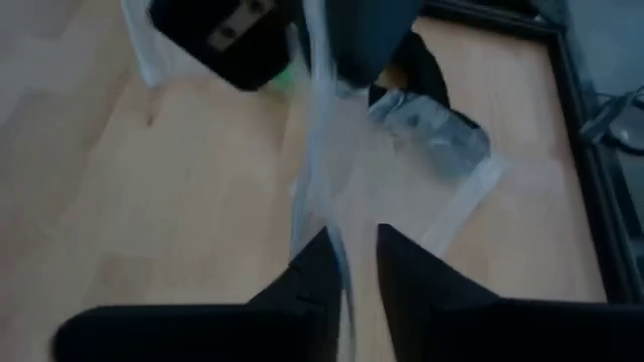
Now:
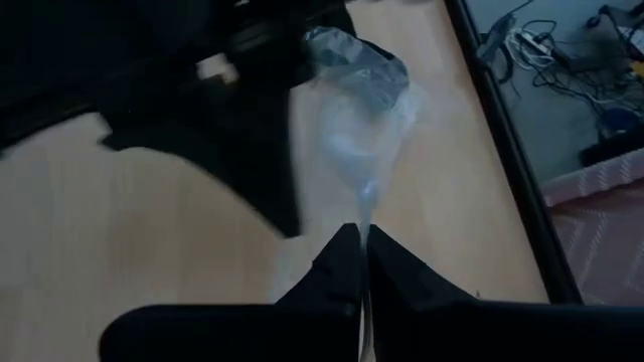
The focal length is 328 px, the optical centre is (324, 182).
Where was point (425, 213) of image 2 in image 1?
[489, 279]
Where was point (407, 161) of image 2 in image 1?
[479, 224]
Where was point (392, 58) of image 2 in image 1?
[477, 128]
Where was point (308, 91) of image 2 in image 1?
[394, 146]
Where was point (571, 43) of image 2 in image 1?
out of view
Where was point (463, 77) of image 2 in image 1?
[561, 150]
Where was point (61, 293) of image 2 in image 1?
[180, 271]
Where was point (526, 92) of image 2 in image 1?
out of view
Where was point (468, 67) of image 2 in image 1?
[569, 140]
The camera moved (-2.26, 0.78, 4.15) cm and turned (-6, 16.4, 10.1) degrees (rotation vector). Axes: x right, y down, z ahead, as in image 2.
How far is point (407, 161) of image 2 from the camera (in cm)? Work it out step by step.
In image 1: (479, 224)
Lens distortion: small
Without the rotation = (479, 224) rotated by (6, -16.4, -10.1) degrees = (377, 170)
Shift in x = 377 - 407 = -30 px
Pixels from centre = 377 - 324 = 53 px
Depth = (focal length × move right - pixels from centre × move ahead) / shift = (328 × (-2.26) - 53 × 4.15) / (-30) = (-741.28 - 219.95) / (-30) = -961.23 / (-30) = 32.0 cm
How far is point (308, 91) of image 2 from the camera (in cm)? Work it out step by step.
In image 1: (394, 146)
Lens distortion: small
Without the rotation = (394, 146) rotated by (6, -16.4, -10.1) degrees = (289, 108)
Shift in x = 289 - 308 = -19 px
Pixels from centre = 289 - 324 = -35 px
Depth = (focal length × move right - pixels from centre × move ahead) / shift = (328 × (-2.26) - (-35) × 4.15) / (-19) = (-741.28 - (-145.25)) / (-19) = -596.03 / (-19) = 31.4 cm
